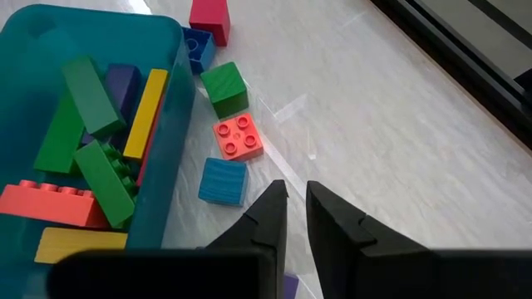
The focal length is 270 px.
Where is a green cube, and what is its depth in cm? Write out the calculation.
Position in the image: (224, 87)
Edges: (208, 97), (243, 82)
Size in pixels = sqrt((243 - 208)^2 + (97 - 82)^2) = 38 px
Actual size ≈ 3.0 cm
Depth = focal length * actual size / size in pixels = 270 * 3.0 / 38 = 21.3 cm
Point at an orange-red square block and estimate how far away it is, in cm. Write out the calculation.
Position in the image: (238, 139)
Edges: (230, 118), (246, 160)
Size in pixels = sqrt((246 - 230)^2 + (160 - 118)^2) = 45 px
Actual size ≈ 3.6 cm
Depth = focal length * actual size / size in pixels = 270 * 3.6 / 45 = 21.6 cm
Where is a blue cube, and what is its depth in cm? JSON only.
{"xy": [222, 180], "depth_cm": 19.2}
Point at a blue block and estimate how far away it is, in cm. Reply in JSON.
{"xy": [198, 46], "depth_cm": 23.5}
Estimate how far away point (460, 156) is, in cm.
23.3
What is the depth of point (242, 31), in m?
0.271
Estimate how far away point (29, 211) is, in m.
0.176
